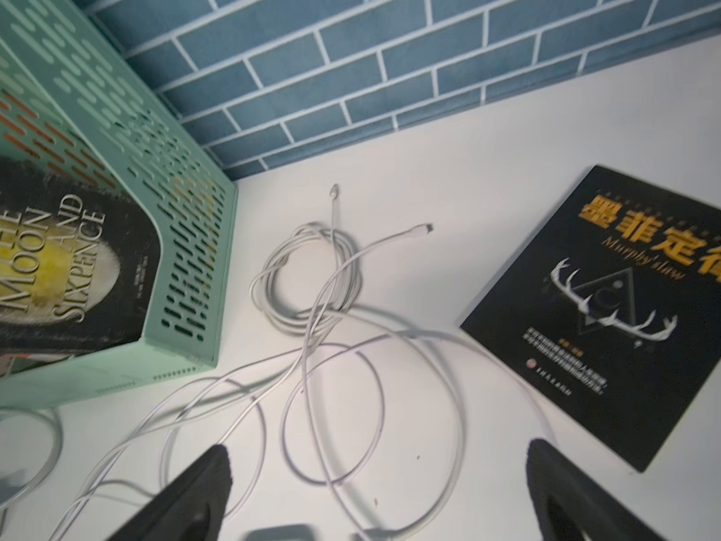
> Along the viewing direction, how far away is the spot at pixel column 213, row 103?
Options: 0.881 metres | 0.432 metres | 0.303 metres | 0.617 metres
0.432 metres
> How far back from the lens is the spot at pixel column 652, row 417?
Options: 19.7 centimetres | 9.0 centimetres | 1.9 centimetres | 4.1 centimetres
19.7 centimetres
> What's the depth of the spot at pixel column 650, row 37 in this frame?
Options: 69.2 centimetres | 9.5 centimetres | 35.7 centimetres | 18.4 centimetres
35.7 centimetres
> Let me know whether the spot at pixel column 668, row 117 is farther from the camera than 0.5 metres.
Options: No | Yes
No
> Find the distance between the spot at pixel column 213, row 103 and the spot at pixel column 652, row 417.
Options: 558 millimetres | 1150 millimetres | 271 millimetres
558 millimetres
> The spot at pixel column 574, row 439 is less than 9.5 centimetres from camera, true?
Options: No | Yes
No
